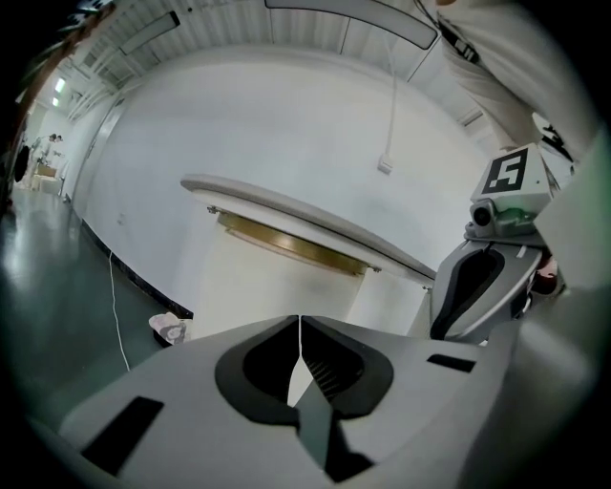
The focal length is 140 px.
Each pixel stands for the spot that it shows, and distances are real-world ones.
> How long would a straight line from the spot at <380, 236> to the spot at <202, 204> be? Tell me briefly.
About 1.031 meters, straight-line.
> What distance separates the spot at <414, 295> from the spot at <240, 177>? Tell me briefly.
Roughly 1.311 meters in a straight line.
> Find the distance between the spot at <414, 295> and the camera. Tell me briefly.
Close to 0.797 meters.
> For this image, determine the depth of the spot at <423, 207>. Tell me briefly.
0.781 meters, roughly.
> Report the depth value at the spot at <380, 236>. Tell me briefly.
Close to 0.764 meters.
